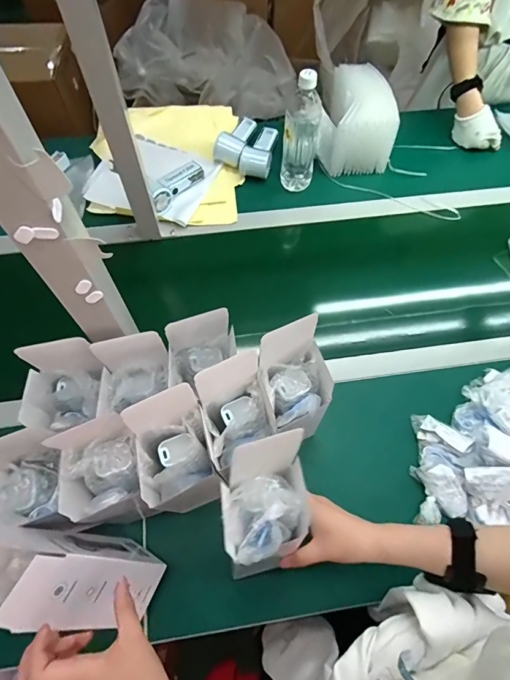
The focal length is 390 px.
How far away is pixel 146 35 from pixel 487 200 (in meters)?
1.300

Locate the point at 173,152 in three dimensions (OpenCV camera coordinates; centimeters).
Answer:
(-17.8, -41.1, 84.5)

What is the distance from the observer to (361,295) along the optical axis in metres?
1.074

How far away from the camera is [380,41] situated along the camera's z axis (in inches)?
65.04

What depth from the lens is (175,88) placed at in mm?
1619

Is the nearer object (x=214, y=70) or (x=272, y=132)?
(x=272, y=132)

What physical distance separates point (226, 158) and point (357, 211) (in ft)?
0.983

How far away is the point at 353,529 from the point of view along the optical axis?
0.430 meters

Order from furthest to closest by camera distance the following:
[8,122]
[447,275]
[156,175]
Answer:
[447,275], [156,175], [8,122]

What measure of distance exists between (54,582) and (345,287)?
88.5cm

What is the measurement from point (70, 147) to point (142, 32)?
859 millimetres

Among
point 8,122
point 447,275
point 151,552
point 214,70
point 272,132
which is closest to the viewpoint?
point 8,122

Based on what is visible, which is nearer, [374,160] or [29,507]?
[29,507]

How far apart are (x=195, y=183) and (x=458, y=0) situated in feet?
2.037

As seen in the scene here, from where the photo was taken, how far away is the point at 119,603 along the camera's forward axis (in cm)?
35.1

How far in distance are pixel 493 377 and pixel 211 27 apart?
58.89 inches

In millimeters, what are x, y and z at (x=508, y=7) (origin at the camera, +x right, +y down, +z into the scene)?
(504, -661, 768)

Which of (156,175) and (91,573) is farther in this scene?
(156,175)

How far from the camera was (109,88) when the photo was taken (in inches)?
20.21

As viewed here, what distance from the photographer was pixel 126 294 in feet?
3.183

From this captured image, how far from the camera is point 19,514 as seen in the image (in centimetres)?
38.5

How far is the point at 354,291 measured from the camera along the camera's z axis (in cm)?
105.5

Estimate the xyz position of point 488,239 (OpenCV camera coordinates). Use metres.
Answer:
(0.506, -0.217, 0.837)
